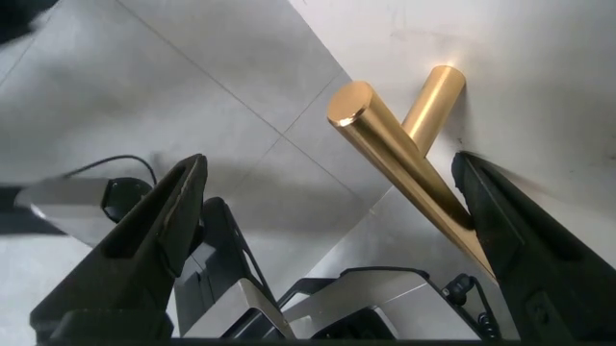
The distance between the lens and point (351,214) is 943 millimetres.
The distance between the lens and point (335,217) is 942 millimetres.
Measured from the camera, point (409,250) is 850 millimetres away.
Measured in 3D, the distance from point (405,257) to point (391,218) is 123 millimetres.
